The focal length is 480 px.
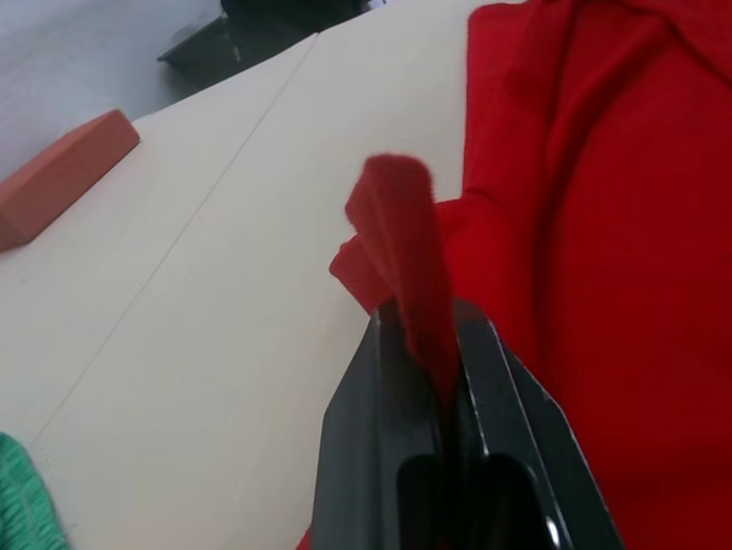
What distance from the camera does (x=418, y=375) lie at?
64 millimetres

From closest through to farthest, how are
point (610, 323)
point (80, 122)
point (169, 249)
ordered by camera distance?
point (610, 323)
point (169, 249)
point (80, 122)

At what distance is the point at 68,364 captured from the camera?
0.950 feet

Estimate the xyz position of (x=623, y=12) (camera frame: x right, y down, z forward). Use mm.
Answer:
(134, -136, 243)

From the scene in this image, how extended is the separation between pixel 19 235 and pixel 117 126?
204 mm

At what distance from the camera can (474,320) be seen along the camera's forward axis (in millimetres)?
75

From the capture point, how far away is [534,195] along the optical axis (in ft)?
0.55

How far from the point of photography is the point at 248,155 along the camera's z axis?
41.6 cm

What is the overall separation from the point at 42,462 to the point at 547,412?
9.78 inches

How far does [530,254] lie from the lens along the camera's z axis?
149 millimetres

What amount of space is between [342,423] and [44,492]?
0.20 metres

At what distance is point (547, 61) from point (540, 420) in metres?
0.22

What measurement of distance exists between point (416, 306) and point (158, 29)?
1.03 metres

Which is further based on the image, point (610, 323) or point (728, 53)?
point (728, 53)

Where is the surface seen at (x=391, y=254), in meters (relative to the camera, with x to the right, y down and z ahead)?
(0.004, -0.003, 0.066)

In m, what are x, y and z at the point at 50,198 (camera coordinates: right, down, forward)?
(-0.369, -0.089, 0.550)

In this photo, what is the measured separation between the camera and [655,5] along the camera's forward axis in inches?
8.88

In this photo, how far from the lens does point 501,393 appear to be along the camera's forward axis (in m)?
0.06

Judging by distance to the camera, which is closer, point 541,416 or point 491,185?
point 541,416

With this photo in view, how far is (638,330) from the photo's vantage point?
0.12m

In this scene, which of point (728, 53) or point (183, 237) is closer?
point (728, 53)

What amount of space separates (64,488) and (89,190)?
1.658ft

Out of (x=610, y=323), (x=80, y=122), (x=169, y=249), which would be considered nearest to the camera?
(x=610, y=323)
